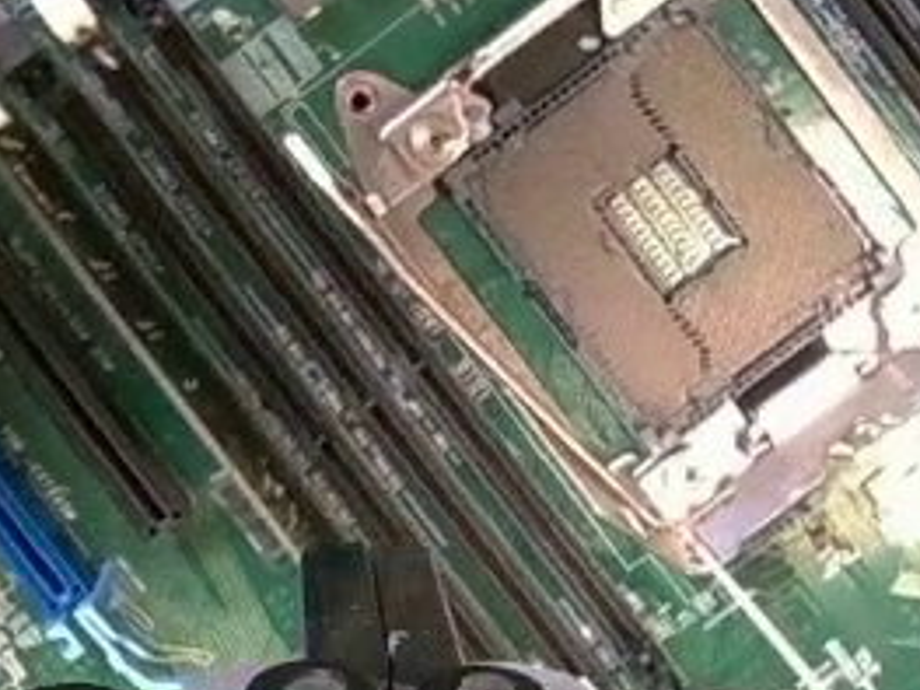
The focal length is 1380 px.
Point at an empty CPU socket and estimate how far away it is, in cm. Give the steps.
Pixel: (687, 218)
Endpoints: (569, 80), (784, 356)
Apparent size = √((784 − 569)² + (356 − 80)²) = 350 px
Actual size ≈ 5.8 cm
Depth = focal length × actual size ÷ apparent size = 1380 × 5.8 ÷ 350 = 22.9 cm
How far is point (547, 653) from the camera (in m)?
0.227
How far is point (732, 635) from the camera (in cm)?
23.0
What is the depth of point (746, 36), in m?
0.228
